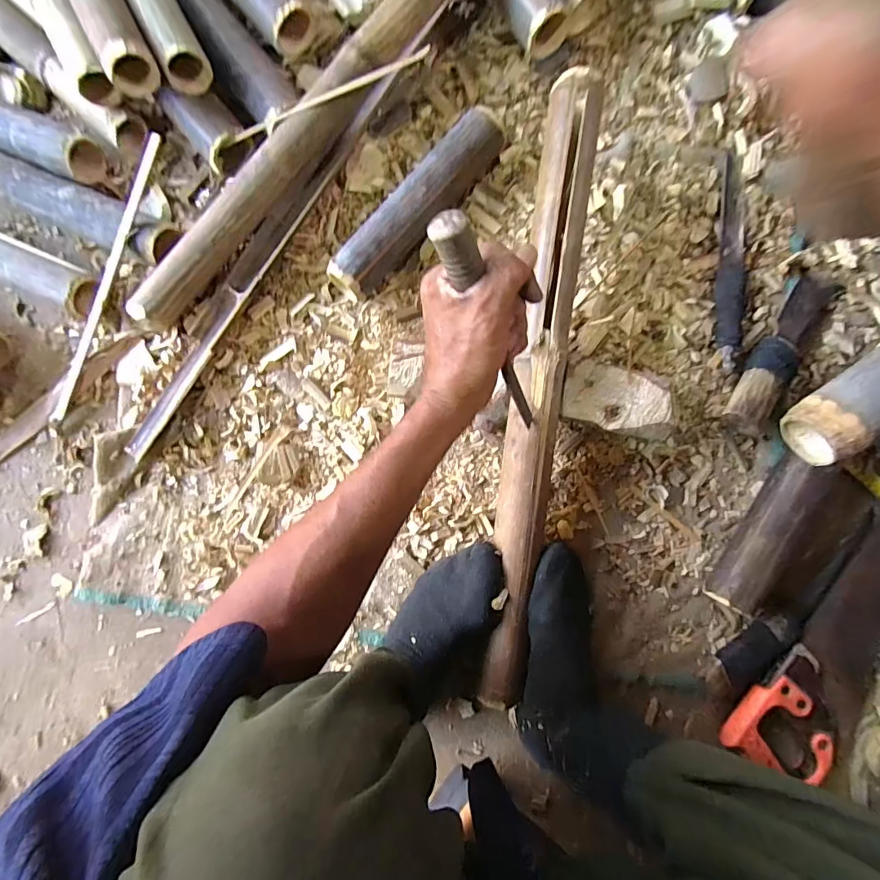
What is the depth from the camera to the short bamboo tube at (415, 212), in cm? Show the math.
Opposite edges: (496, 121), (343, 288)
Physical size across the line of sight ≈ 26.7 cm
Size in the image = √((496 - 343)² + (288 - 121)²) = 226 px
Focal length ≈ 460 px
Depth = focal length · physical size / size in the image = 460 · 26.7 / 226 = 54.3 cm
